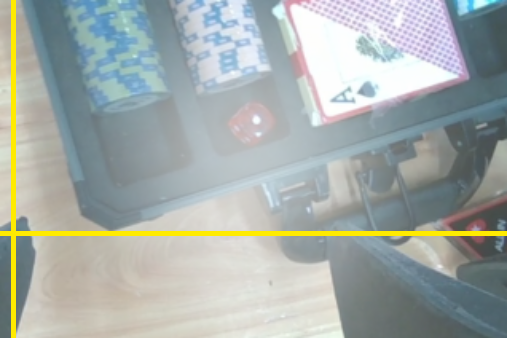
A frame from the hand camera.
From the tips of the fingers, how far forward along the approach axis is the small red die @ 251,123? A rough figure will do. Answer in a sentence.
The along-axis distance from the fingertips to the small red die @ 251,123 works out to 104 millimeters.
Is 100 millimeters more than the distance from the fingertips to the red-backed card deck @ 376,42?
no
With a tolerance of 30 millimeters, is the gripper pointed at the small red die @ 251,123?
no
